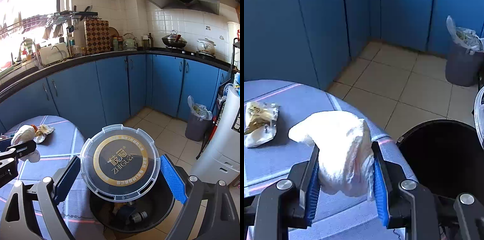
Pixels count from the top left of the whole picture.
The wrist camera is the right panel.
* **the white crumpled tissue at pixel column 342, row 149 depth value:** 0.101 m
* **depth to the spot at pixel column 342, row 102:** 0.292 m
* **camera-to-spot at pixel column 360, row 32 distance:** 1.243 m
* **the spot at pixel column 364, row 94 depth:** 1.126 m
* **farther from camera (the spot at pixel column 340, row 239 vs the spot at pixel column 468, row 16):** The spot at pixel column 468, row 16
